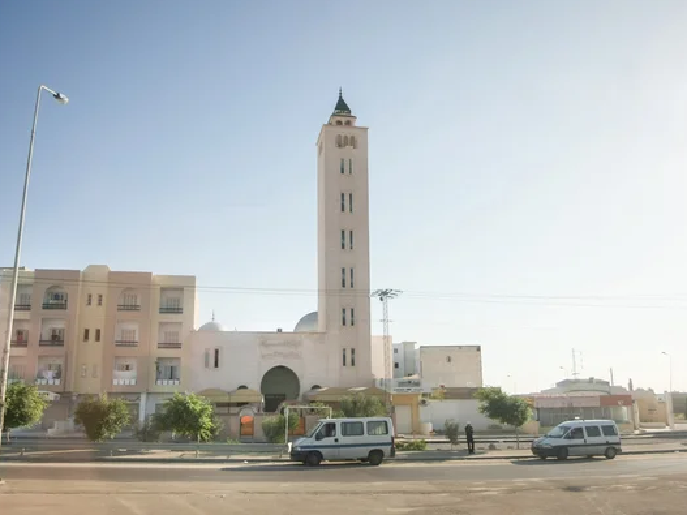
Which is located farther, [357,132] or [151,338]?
[357,132]

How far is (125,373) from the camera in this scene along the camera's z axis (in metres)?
49.3

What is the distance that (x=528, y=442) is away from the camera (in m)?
36.2

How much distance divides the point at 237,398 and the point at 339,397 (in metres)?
8.03

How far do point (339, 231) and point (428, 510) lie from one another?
44935mm

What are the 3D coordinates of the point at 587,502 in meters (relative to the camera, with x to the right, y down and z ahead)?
(5.63, 5.67, 14.64)

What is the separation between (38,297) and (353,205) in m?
28.1

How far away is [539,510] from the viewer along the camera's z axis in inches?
539

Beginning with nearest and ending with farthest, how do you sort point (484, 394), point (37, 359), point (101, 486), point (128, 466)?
point (101, 486) < point (128, 466) < point (484, 394) < point (37, 359)

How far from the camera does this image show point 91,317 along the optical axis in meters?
49.4

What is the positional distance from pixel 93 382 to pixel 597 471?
1545 inches

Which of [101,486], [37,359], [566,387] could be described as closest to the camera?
[101,486]

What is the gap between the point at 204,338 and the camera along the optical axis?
53.1 meters

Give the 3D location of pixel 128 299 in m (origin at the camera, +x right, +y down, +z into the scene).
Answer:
(-17.58, 3.41, 50.55)

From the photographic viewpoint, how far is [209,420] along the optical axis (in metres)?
31.4

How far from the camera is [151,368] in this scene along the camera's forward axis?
49.9 metres

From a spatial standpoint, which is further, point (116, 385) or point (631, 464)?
point (116, 385)

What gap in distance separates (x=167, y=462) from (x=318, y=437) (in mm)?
6393

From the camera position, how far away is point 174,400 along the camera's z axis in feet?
102

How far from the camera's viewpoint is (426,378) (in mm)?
68510

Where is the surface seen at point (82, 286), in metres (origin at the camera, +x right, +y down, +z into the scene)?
(-20.89, 2.30, 49.45)

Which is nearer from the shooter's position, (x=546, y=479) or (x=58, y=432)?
(x=546, y=479)

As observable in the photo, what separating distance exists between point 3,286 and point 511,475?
143 ft
